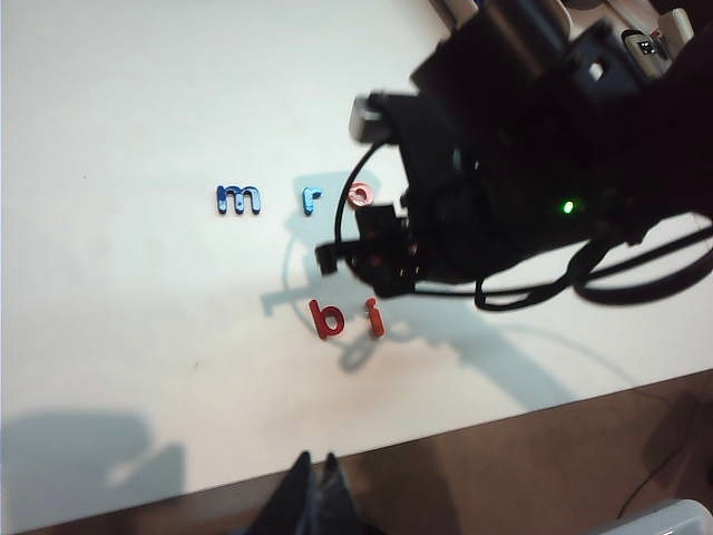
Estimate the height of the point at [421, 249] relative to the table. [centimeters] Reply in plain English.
It's 13.8 centimetres up.
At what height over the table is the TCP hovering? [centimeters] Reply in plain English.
The tips are 28.5 centimetres up.
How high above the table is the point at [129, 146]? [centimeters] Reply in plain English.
It's 0.0 centimetres up.
